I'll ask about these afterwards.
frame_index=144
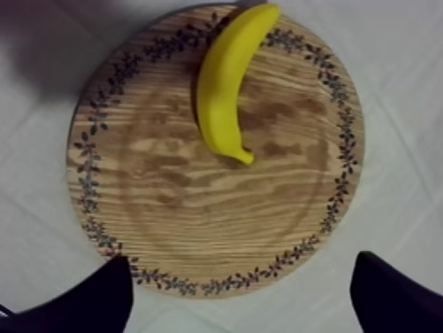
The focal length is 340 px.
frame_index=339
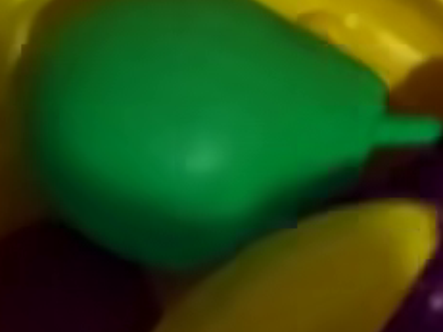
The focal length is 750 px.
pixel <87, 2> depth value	0.17 m
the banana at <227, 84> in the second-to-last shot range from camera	0.28 m
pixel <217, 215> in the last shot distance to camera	0.16 m
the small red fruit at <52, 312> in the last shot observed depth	0.18 m
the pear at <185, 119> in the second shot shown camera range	0.15 m
